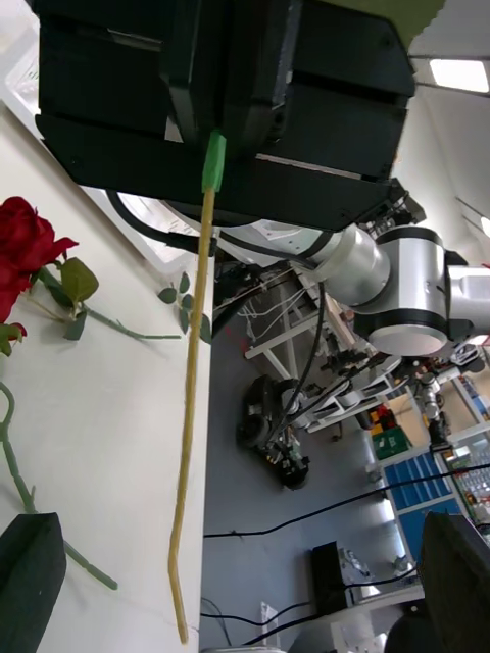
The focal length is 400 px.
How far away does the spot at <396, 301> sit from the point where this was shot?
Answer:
40.8 centimetres
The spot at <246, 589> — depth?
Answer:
174.3 centimetres
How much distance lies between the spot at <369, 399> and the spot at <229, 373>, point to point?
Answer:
94.6 centimetres
